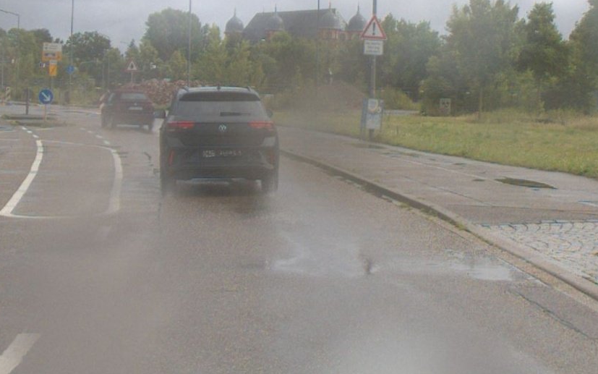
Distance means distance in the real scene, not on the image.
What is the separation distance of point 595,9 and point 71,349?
4729 cm

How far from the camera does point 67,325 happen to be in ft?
25.2

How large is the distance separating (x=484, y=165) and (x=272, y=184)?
7.17 metres

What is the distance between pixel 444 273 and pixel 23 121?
124 feet

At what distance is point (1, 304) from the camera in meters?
8.38

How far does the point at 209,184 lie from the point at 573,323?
9.32 metres

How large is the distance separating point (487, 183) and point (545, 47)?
56.2 m

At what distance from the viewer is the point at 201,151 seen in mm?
16573

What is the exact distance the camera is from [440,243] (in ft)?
39.7

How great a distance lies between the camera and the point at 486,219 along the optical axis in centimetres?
1357

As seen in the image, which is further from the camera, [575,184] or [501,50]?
[501,50]

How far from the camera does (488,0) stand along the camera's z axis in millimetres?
63980

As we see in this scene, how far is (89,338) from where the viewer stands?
730 cm

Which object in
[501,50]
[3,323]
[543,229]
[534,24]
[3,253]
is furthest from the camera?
[534,24]

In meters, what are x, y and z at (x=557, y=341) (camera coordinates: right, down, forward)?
(1.60, 0.91, 7.31)

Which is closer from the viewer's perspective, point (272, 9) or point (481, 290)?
point (481, 290)

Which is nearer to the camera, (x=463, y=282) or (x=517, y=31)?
(x=463, y=282)

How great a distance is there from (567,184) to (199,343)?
38.6 ft

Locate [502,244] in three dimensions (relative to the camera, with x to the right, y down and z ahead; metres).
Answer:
(2.07, 0.56, 11.95)

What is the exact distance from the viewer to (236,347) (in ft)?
23.2

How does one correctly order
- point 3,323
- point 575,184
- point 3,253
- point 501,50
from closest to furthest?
1. point 3,323
2. point 3,253
3. point 575,184
4. point 501,50

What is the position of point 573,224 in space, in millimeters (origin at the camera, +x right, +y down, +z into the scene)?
(3055, 396, 13041)

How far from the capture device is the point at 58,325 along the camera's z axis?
7749mm
